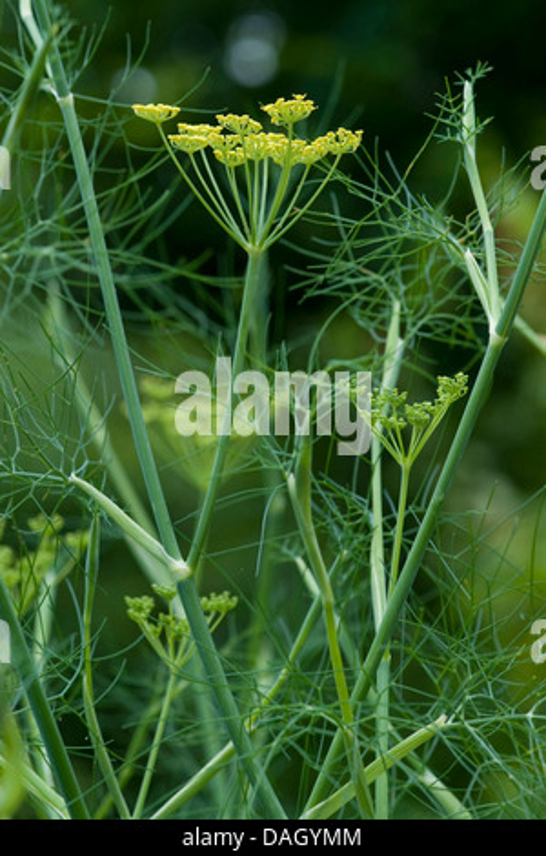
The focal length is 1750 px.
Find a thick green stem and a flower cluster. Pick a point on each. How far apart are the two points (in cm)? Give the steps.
Thick green stem: at (224, 439), depth ≈ 46.0 cm
Flower cluster: at (253, 137), depth ≈ 46.0 cm
Offset in the image plane ≈ 8.0 cm
Depth offset = 46.0 - 46.0 = 0.0 cm
Straight-line distance = √(offset in the image plane² + depth offset²) = √(8.0² + 0.0²) = 8.0 cm
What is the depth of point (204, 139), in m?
0.46
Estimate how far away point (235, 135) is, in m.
0.46
